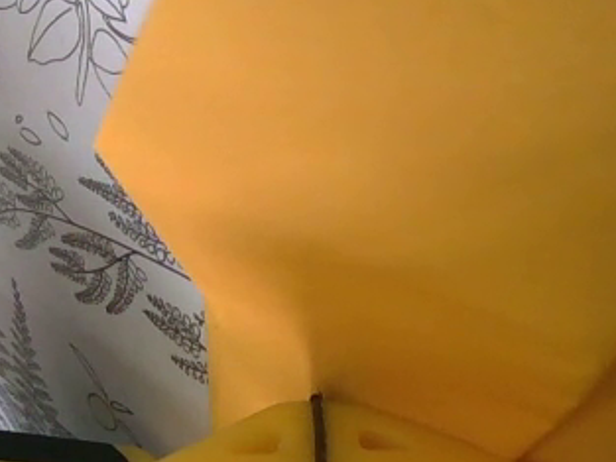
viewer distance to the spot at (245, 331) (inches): 3.8
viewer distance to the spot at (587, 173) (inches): 2.2
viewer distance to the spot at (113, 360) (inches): 5.3
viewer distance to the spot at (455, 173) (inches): 2.5
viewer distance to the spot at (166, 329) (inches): 4.6
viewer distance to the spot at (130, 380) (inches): 5.2
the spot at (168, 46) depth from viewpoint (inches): 3.0
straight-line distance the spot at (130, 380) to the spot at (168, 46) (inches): 2.8
